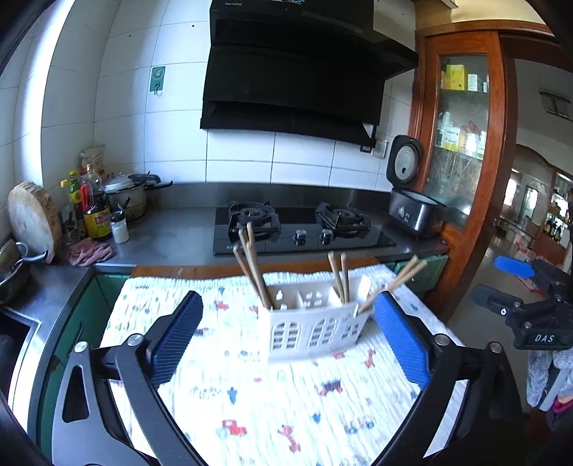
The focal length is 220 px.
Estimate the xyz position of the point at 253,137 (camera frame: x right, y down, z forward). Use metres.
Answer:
(-0.170, -0.454, 0.990)

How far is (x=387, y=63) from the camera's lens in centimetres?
74.0

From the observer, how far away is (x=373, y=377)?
316 mm

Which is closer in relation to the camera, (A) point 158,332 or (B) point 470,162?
(A) point 158,332

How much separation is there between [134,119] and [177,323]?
1.14 m

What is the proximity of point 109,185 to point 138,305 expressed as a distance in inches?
23.56

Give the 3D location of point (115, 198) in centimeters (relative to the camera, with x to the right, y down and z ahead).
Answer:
(-71.8, -13.6, 69.9)

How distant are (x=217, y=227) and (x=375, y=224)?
77.3cm

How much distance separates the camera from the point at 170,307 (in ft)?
1.39

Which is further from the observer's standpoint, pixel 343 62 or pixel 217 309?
pixel 343 62

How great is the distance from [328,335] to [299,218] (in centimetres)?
74.1

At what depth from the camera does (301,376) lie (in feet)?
1.05

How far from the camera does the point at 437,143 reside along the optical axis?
1033mm

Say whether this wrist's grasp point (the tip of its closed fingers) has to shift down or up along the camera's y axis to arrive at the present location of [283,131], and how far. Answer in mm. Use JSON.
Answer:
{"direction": "up", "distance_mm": 503}

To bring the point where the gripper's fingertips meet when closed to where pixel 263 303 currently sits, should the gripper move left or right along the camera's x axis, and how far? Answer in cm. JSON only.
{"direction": "left", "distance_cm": 3.5}

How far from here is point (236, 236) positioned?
0.80 m

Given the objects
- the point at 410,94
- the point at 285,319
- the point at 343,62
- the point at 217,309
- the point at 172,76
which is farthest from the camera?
the point at 410,94

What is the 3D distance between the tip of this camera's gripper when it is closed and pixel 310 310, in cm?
18.4

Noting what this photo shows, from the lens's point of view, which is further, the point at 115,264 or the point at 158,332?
the point at 115,264

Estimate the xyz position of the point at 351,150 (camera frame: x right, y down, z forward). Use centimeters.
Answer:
(35.1, -45.7, 114.5)

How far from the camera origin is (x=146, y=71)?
0.68 metres

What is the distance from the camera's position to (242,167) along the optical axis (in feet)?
3.42

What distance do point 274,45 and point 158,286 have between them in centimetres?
101.6

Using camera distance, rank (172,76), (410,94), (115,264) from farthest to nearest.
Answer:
(410,94) → (172,76) → (115,264)

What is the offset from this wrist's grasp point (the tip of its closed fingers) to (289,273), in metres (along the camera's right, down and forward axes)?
(0.002, 0.078, 0.466)

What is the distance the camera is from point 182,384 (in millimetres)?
269

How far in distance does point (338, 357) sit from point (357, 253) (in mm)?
492
